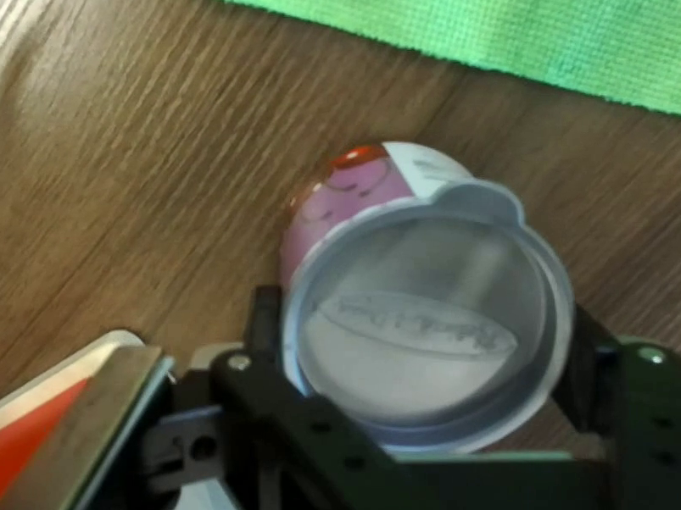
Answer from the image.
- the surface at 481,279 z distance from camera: 14.9 centimetres.
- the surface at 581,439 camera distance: 23.3 centimetres.
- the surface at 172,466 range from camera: 11.3 centimetres.
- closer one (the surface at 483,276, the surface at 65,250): The surface at 483,276.
